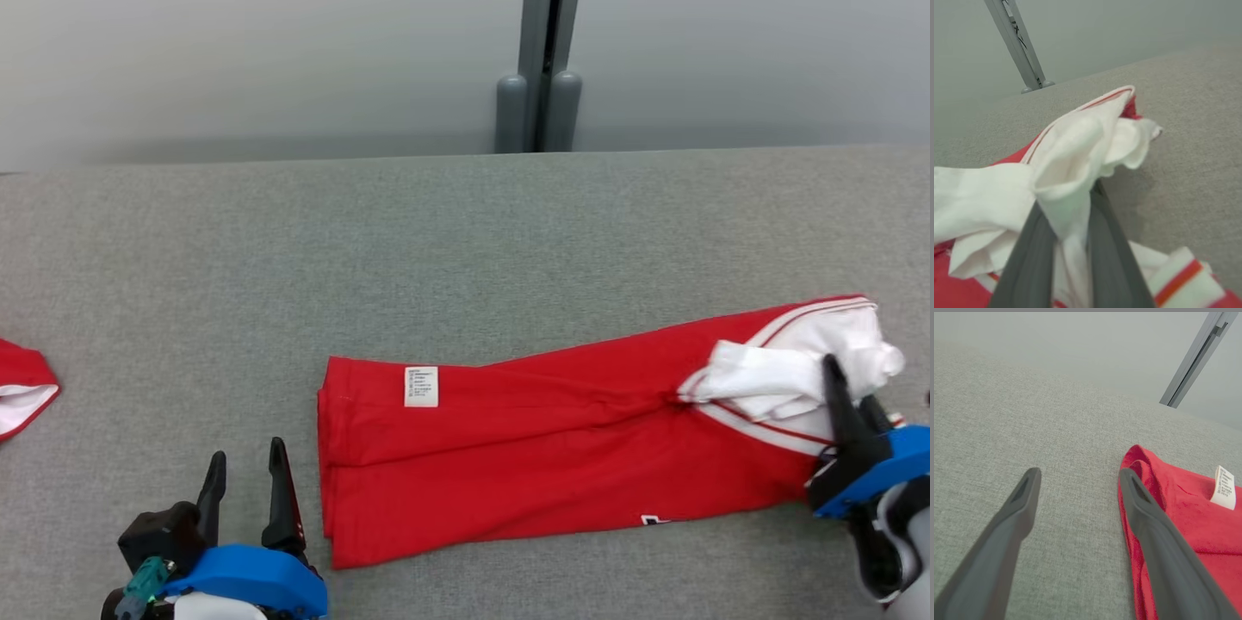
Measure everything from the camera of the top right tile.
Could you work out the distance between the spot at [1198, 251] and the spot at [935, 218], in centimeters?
15.1cm.

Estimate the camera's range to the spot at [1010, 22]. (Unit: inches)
20.1in.

